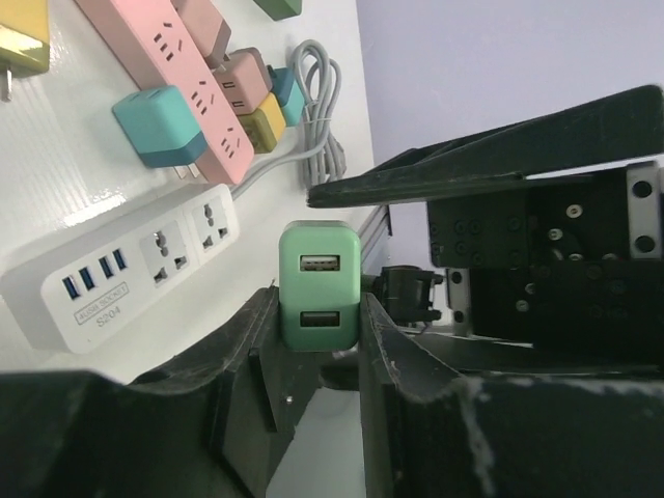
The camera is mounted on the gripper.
Prompt: Suppose a toy car drives from the white power strip straight to the photo's right side. Does it have to cross the middle of the photo? Format: JSON
Response: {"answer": "yes"}

Prompt: For someone standing behind the camera and facing the same way, is the green charger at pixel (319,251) to their right or left of the yellow plug at pixel (24,18)? Format: JSON
Response: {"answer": "right"}

Prompt: Which way, left or right, should the view swing so the shot moves off the green charger and onto the white power strip? Format: JSON
Response: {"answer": "left"}

Prompt: Ranked by vertical place in the image, with rank 1 nearest the top edge, which of the yellow plug at pixel (24,18) or the green charger has the higher-numbered rank? Format: JSON
Response: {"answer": "the green charger"}

Prompt: Suppose one were moved onto the camera's line of sight to the other, both keeping their distances. Which of the green charger or the yellow plug at pixel (24,18) would do the blocking? Format: JSON
Response: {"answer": "the green charger"}

Prompt: If every pixel's y is replaced by the image height minus y, which side of the yellow plug at pixel (24,18) does the teal plug at pixel (156,118) land on, left or right? Format: JSON
Response: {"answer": "right"}

